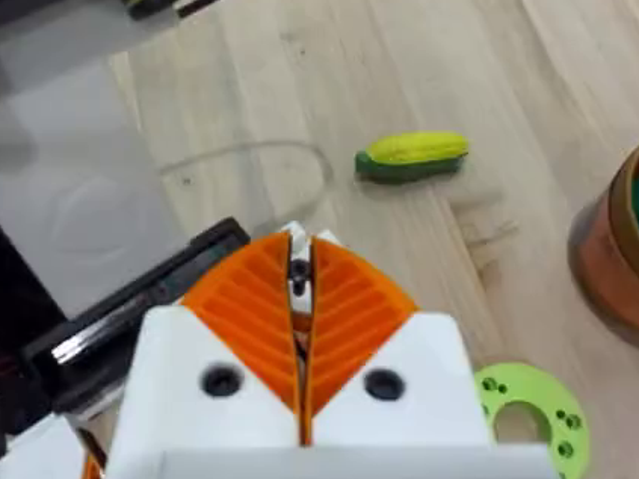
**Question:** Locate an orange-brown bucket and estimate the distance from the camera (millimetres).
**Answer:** 621,266, 334 millimetres

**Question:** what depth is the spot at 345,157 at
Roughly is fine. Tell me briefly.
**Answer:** Approximately 422 millimetres.

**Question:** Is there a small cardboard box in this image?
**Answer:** no

